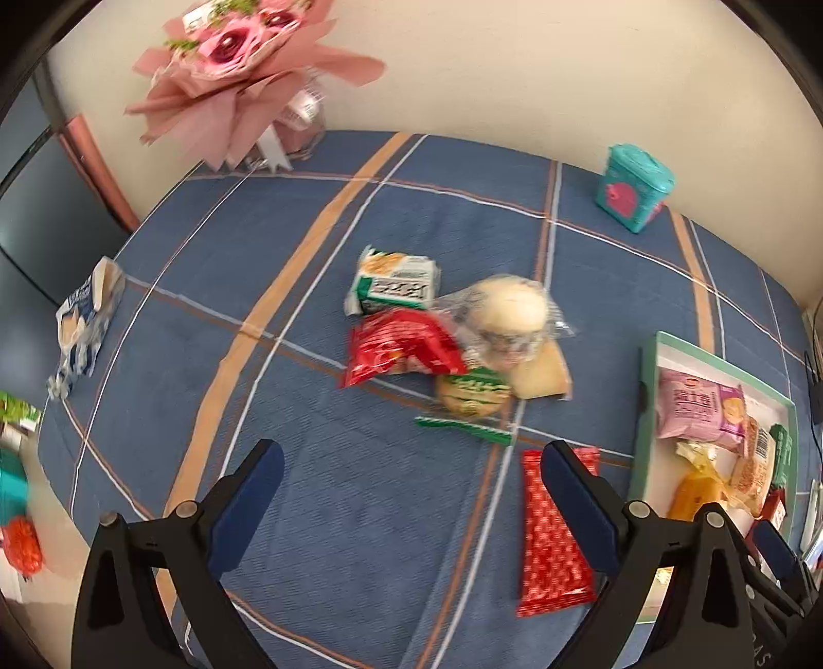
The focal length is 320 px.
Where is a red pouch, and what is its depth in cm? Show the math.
Position in the image: (401, 350)
Endpoints: (348, 349), (455, 338)
Apparent size = sqrt((455 - 348)^2 + (349 - 338)^2) = 108 px
Real size ≈ 6.9 cm
Depth = focal length * real size / apparent size = 320 * 6.9 / 108 = 20.4 cm
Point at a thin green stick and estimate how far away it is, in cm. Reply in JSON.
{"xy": [463, 428], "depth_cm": 19.9}
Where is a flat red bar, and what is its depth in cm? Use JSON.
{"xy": [553, 535], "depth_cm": 16.8}
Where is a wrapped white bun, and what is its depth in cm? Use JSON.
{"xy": [508, 308], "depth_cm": 19.4}
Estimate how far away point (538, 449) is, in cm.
20.3
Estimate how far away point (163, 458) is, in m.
0.206
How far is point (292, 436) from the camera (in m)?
0.216
